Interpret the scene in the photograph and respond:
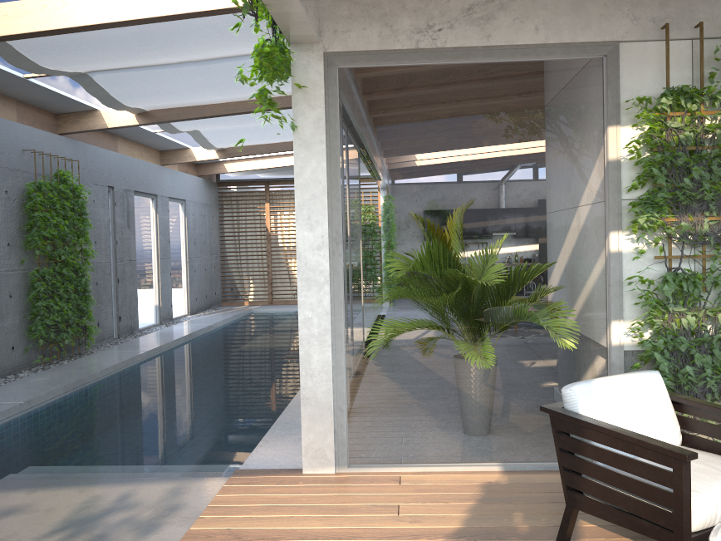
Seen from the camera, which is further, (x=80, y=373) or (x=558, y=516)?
(x=80, y=373)

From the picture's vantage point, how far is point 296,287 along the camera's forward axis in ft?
62.1

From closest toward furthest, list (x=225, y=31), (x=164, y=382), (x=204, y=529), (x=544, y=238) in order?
(x=204, y=529) → (x=544, y=238) → (x=225, y=31) → (x=164, y=382)

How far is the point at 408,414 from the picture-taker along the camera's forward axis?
470 cm

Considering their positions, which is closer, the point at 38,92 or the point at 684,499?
the point at 684,499

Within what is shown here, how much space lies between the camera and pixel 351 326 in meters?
4.70

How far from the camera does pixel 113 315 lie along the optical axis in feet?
39.6

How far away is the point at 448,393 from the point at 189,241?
1218 centimetres

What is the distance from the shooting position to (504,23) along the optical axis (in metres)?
4.51

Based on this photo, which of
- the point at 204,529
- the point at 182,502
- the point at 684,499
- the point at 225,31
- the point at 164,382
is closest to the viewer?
the point at 684,499

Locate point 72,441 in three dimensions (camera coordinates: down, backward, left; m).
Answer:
(1.38, -6.02, 2.33)

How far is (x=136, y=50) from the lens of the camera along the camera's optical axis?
23.2ft

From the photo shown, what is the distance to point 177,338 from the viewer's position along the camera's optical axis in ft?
39.3

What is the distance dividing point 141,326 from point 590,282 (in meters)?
10.3

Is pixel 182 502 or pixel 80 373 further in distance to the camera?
pixel 80 373

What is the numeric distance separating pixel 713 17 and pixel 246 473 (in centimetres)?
405

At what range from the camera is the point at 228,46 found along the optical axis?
723 centimetres

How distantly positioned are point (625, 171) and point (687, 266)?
0.70 m

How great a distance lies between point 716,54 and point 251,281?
50.5ft

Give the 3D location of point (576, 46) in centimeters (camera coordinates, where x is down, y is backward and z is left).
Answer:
(-138, -449, -133)

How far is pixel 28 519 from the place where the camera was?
13.4 ft

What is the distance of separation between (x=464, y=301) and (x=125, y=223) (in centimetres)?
912

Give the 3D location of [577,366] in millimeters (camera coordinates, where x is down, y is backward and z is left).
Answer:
(607, -4611, -1368)
